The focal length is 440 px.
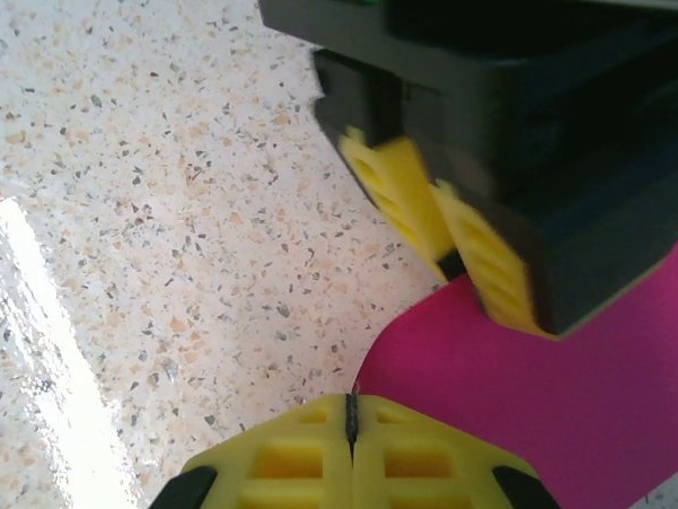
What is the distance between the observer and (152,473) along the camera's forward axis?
0.131 m

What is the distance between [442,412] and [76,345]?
11.4 centimetres

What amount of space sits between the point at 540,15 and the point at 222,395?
0.127 meters

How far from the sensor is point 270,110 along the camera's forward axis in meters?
0.153

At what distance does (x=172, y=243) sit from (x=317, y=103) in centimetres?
6.9

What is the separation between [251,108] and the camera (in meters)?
0.152

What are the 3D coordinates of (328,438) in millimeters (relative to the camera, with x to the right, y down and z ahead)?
(-2, 30, 71)

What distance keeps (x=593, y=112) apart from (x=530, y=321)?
0.141ft

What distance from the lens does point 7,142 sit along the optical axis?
13.8 centimetres

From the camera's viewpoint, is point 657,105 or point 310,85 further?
point 310,85

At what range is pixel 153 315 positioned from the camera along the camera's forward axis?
138mm

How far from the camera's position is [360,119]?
0.091 metres

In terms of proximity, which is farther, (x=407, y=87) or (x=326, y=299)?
(x=326, y=299)

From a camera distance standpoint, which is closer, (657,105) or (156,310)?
(657,105)

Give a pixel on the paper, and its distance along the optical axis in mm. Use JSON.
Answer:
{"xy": [571, 409], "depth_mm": 138}

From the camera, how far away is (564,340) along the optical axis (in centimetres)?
13.8

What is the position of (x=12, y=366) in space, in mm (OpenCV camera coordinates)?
(-95, 33, 129)

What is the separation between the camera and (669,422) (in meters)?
0.144
